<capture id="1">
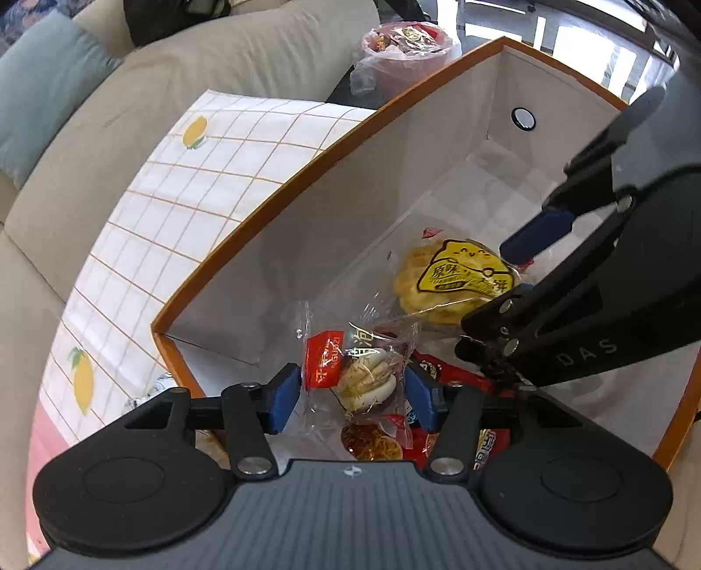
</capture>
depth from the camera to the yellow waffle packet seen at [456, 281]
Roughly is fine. 18 centimeters, roughly.
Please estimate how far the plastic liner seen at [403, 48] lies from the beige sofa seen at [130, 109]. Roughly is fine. Straight line: 60 centimeters.
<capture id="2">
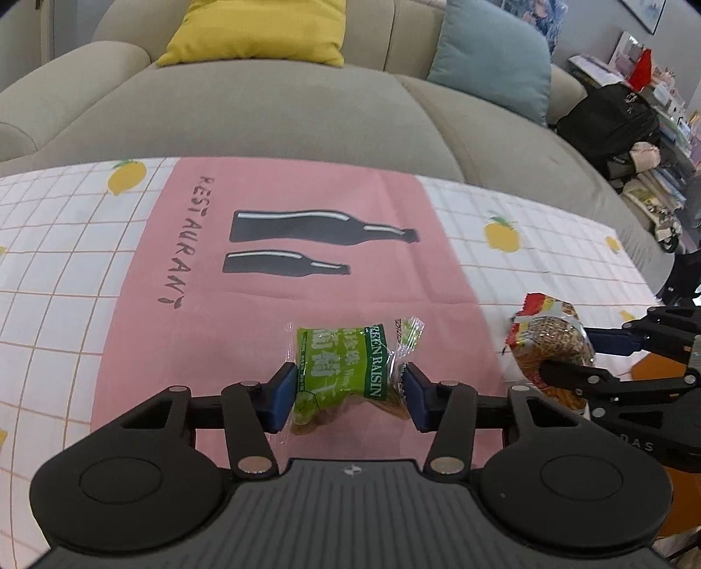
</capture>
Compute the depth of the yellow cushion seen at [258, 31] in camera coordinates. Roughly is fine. Depth: 54 centimeters.
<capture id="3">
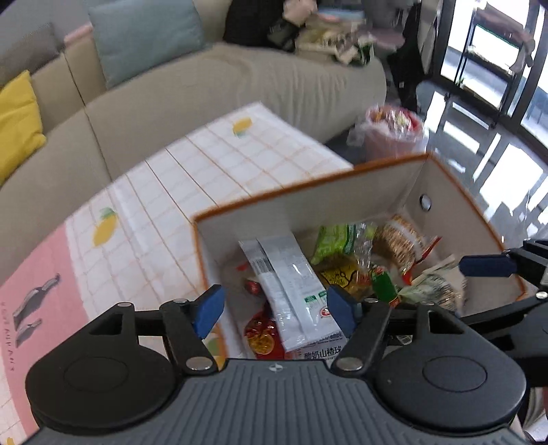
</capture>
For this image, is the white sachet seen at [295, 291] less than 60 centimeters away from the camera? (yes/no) yes
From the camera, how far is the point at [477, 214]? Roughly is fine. I'd say 22 centimeters.
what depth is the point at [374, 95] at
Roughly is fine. 83 centimeters, roughly.
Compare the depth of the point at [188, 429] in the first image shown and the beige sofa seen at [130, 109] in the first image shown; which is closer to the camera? I'd say the point at [188, 429] in the first image shown.
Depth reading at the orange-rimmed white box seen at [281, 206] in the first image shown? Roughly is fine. Close to 15 centimeters.
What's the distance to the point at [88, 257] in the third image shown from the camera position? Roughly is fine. About 34 centimeters.
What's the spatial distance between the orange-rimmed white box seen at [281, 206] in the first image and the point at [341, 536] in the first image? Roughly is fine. 14 centimeters or so.
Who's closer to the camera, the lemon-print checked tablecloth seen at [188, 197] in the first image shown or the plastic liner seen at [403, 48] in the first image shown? The lemon-print checked tablecloth is nearer.
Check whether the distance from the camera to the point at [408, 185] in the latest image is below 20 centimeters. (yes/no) no
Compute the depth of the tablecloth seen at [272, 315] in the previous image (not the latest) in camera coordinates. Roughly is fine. Around 22 centimeters.
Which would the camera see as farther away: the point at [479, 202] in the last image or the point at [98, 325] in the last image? The point at [479, 202] in the last image.
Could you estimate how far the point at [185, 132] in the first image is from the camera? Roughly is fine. The depth is 36 centimeters.
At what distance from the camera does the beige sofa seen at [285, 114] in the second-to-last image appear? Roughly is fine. It's 42 centimeters away.
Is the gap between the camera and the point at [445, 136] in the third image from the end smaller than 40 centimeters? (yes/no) yes
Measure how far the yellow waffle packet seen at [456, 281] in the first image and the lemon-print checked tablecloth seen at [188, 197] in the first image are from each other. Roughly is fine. It comes to 29 centimeters.
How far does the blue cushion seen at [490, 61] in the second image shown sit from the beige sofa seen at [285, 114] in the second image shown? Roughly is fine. The distance is about 77 centimeters.
